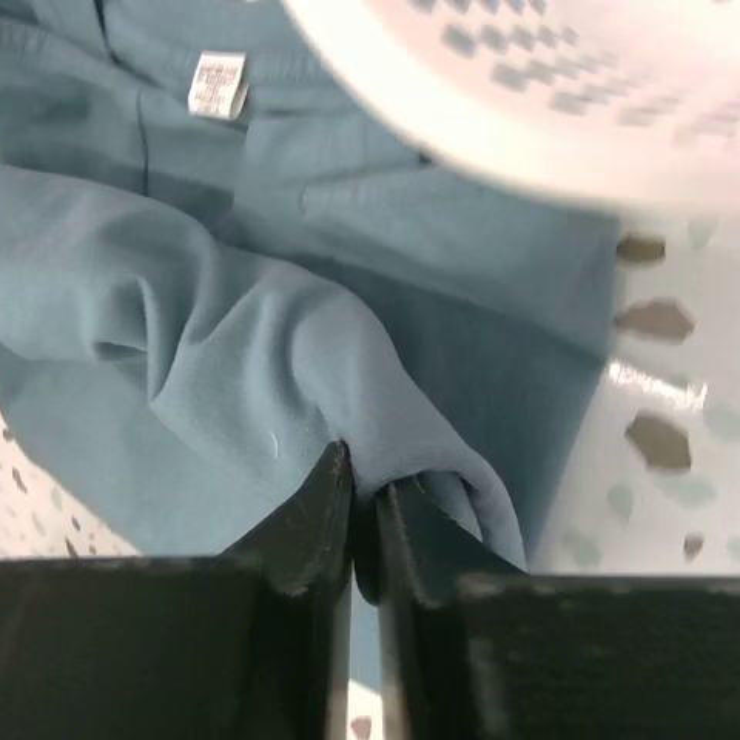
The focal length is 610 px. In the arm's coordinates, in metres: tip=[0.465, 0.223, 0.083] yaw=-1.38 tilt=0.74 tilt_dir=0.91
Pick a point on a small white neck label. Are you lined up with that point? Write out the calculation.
Small white neck label: at (219, 91)
Going straight down, the gripper lands at: (458, 383)
Gap right in the image: about -0.088 m
Gap up in the image: about 0.090 m
Image right, in the arm's axes = (cos(yaw), sin(yaw)) = (cos(-1.38), sin(-1.38)) = (0.190, -0.982)
Image up, in the arm's axes = (-sin(yaw), cos(yaw)) = (0.982, 0.190)
Move = gap right * image right + gap up * image up = -0.088 * (0.190, -0.982) + 0.090 * (0.982, 0.190) = (0.072, 0.104) m
New position = tip + move = (0.465, 0.223) + (0.072, 0.104) = (0.537, 0.327) m
Length of the move = sqrt(0.072^2 + 0.104^2) = 0.126 m
Lined up (within 0.02 m)? 0.126 >= 0.02, so no
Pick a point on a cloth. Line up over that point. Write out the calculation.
Cloth: at (178, 369)
Going straight down, the gripper lands at: (458, 383)
Gap right in the image: about -0.058 m
Gap up in the image: about 0.013 m
Image right, in the arm's axes = (cos(yaw), sin(yaw)) = (cos(-1.38), sin(-1.38)) = (0.190, -0.982)
Image up, in the arm's axes = (-sin(yaw), cos(yaw)) = (0.982, 0.190)
Move = gap right * image right + gap up * image up = -0.058 * (0.190, -0.982) + 0.013 * (0.982, 0.190) = (0.002, 0.059) m
New position = tip + move = (0.465, 0.223) + (0.002, 0.059) = (0.467, 0.282) m
Length of the move = sqrt(0.002^2 + 0.059^2) = 0.059 m
Lined up already (within 0.02 m)? 0.059 >= 0.02, so no
